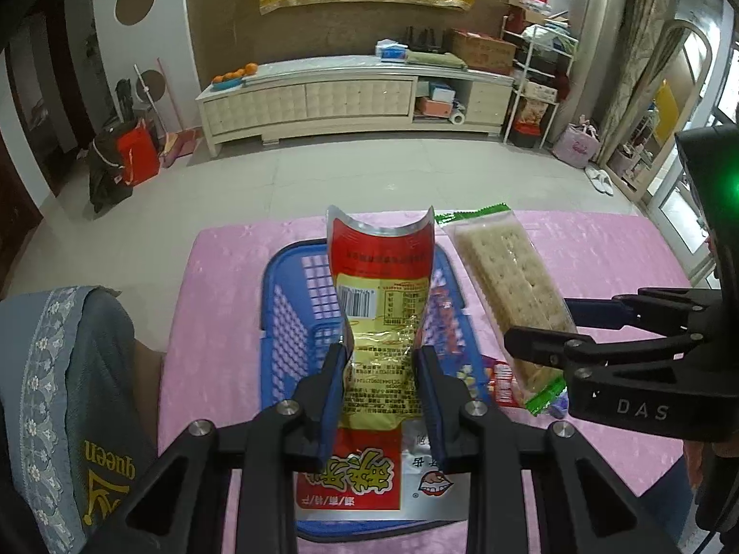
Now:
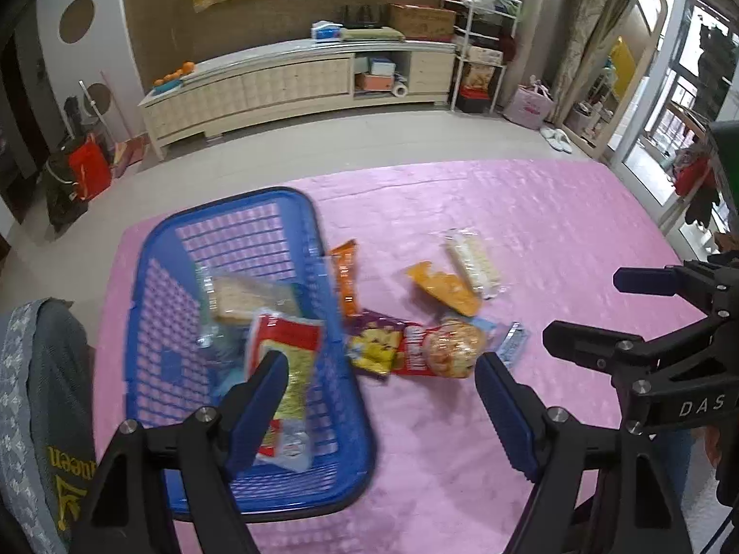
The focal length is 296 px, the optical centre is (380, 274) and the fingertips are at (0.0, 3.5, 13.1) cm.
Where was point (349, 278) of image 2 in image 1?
[451, 315]
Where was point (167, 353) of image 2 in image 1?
[287, 379]
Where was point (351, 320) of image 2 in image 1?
[455, 356]
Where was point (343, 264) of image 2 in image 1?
[443, 301]
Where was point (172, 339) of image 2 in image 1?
[289, 365]
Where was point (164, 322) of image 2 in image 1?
[284, 348]
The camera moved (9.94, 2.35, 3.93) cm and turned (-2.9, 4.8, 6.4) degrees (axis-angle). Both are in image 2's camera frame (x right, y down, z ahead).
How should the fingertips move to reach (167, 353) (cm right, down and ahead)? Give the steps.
In image 1: (287, 379)
Lens distortion: too large to triangulate
Estimated depth ≈ 21.7 cm
Right of the camera ≈ -19.9 cm
Down from the camera ≈ 7.3 cm
From the fingertips = (right, down, depth) - fingertips = (-19.9, 7.3, 21.7) - (0.0, 3.5, 13.1) = (-19.9, 3.8, 8.6) cm
Between the fingers? no
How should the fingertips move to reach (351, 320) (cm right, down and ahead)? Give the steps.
In image 1: (455, 356)
Lens distortion: small
Corrected for the turn = (455, 356) rotated by (2.9, -4.8, -6.4) degrees = (436, 332)
Parallax in x = 436 - 351 = 85 px
Pixels from centre = 436 - 380 = 56 px
Depth = (focal length · move right - pixels from centre · move ahead) / parallax = (296 · 9.94 - 56 · 3.93) / 85 = (2942.24 - 220.08) / 85 = 2722.16 / 85 = 32.0 cm
Right of the camera = (x - centre x) · depth / focal length = (351 - 380) · 32.0 / 296 = -3.1 cm
Down from the camera = (y - centre y) · depth / focal length = (320 - 274) · 32.0 / 296 = 5.0 cm
From the fingertips = (right, down, depth) - fingertips = (-3.1, 5.0, 32.0) - (0.0, 3.5, 13.1) = (-3.1, 1.5, 18.9) cm
Between the fingers? no
